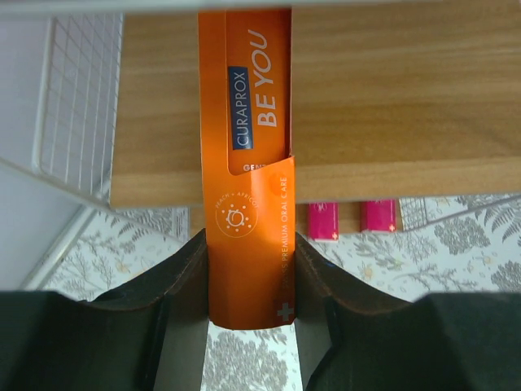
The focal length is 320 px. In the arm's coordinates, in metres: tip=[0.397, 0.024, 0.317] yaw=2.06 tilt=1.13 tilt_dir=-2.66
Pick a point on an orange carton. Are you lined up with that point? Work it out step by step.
Orange carton: at (245, 45)
Where the gripper would land if lowered vertically: (251, 237)
Gap right in the image ~ -0.003 m
Gap up in the image ~ 0.063 m
Image right, in the arm's axes = (cos(yaw), sin(yaw)) = (cos(2.06), sin(2.06)) = (-0.470, 0.883)
Image up, in the arm's axes = (-sin(yaw), cos(yaw)) = (-0.883, -0.470)
Move = gap right * image right + gap up * image up = -0.003 * (-0.470, 0.883) + 0.063 * (-0.883, -0.470) = (-0.054, -0.032) m
Goal = tip + move = (0.397, 0.024) + (-0.054, -0.032) = (0.343, -0.008) m
Distance to move = sqrt((-0.054)**2 + (-0.032)**2) = 0.063 m
Lined up (within 0.02 m)? 0.063 >= 0.02, so no
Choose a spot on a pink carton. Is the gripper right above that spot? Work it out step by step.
Pink carton: at (322, 213)
Where the gripper would land if lowered vertically: (251, 237)
Gap right in the image ~ 0.090 m
Gap up in the image ~ 0.061 m
Image right, in the arm's axes = (cos(yaw), sin(yaw)) = (cos(2.06), sin(2.06)) = (-0.470, 0.883)
Image up, in the arm's axes = (-sin(yaw), cos(yaw)) = (-0.883, -0.470)
Move = gap right * image right + gap up * image up = 0.090 * (-0.470, 0.883) + 0.061 * (-0.883, -0.470) = (-0.096, 0.051) m
Goal = tip + move = (0.397, 0.024) + (-0.096, 0.051) = (0.301, 0.075) m
Distance to move = sqrt((-0.096)**2 + 0.051**2) = 0.109 m
Lined up (within 0.02 m)? 0.109 >= 0.02, so no
